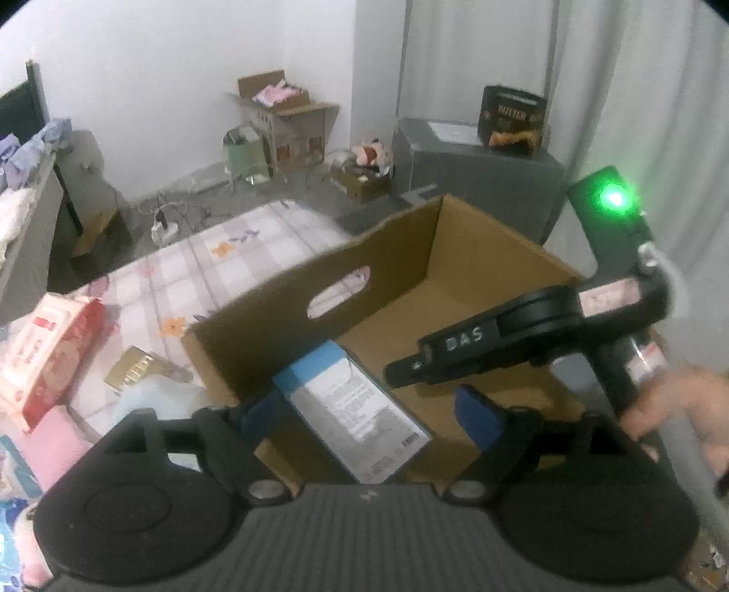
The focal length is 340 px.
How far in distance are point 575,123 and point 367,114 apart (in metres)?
0.901

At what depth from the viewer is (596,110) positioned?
30.29 inches

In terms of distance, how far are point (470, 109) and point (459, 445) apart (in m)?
1.313

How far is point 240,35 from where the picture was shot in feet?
3.811

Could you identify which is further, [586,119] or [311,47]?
[311,47]

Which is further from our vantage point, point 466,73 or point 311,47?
point 311,47

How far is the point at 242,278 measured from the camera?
0.405 m

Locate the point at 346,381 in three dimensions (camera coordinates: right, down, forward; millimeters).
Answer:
(-19, 58, 281)

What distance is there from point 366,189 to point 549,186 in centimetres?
74.2

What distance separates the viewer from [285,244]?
45.0 cm

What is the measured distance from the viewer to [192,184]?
57.79 inches

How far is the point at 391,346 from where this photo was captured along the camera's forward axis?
33.8 centimetres

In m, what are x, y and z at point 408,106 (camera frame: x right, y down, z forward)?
(0.183, -0.946, 1.349)

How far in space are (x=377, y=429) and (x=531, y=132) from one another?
997 mm

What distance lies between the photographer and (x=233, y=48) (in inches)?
47.06

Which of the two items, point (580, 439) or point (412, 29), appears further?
point (412, 29)

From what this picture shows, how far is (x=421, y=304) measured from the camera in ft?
1.233
